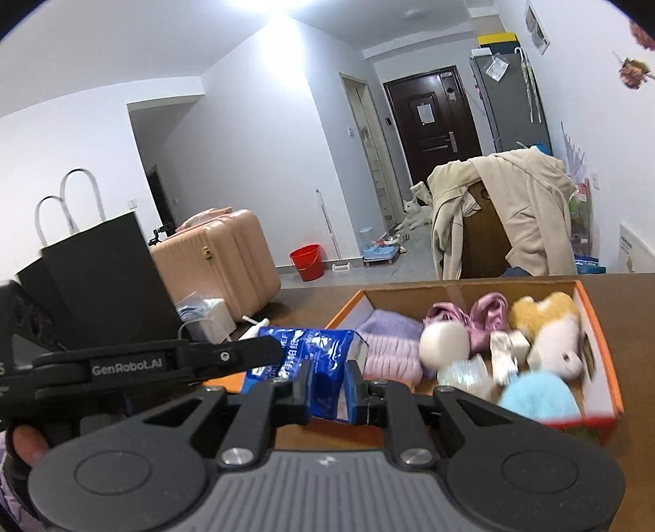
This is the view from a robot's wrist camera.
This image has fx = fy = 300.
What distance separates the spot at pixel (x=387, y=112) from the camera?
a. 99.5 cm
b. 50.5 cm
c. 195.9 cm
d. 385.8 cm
d

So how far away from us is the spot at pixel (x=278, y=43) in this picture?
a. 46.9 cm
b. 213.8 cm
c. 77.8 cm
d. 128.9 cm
b

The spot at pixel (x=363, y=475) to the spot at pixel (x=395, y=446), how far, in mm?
12 mm

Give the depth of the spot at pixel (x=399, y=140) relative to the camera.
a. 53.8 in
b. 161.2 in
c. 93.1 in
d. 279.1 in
b

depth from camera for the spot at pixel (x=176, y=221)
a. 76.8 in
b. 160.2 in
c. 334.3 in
b

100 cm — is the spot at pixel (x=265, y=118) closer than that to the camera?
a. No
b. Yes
a

